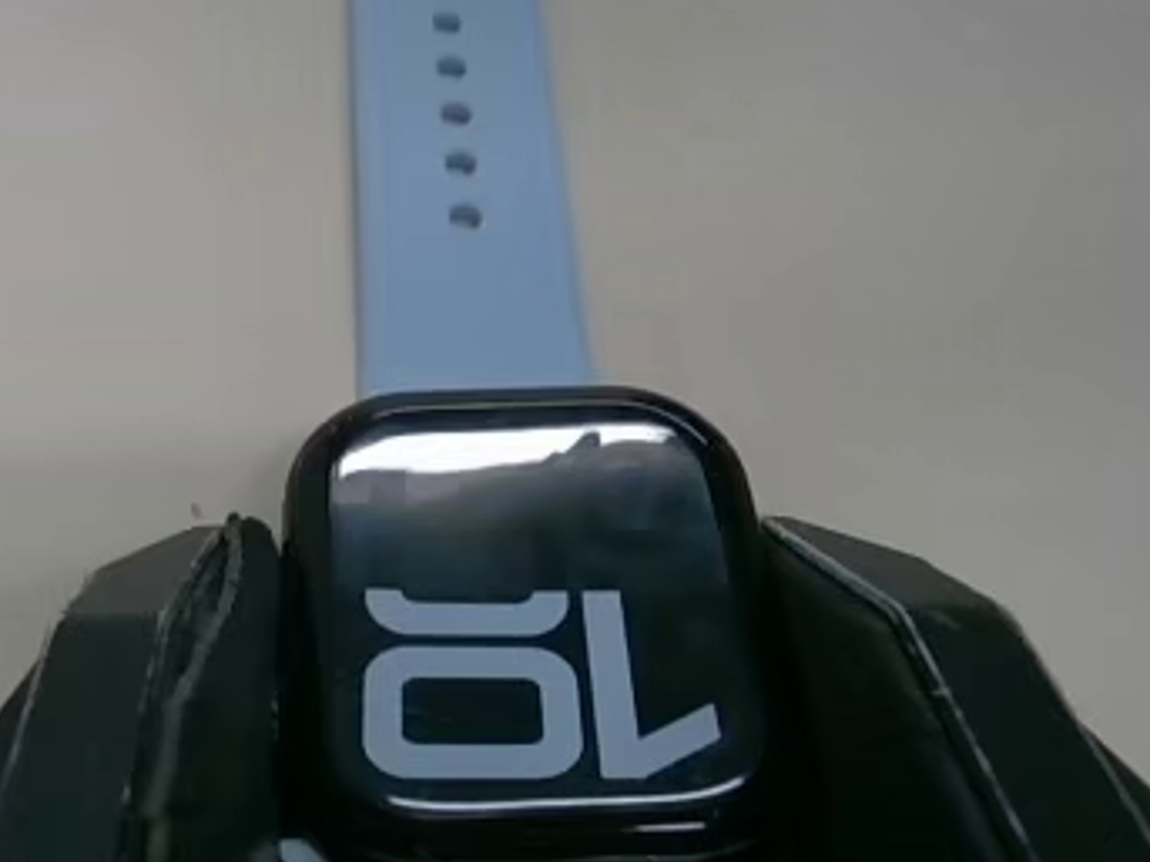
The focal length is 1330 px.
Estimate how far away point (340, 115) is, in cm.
13.2
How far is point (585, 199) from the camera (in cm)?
12.7
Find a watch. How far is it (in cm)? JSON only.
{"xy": [528, 729], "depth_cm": 8.5}
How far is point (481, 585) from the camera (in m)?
0.092
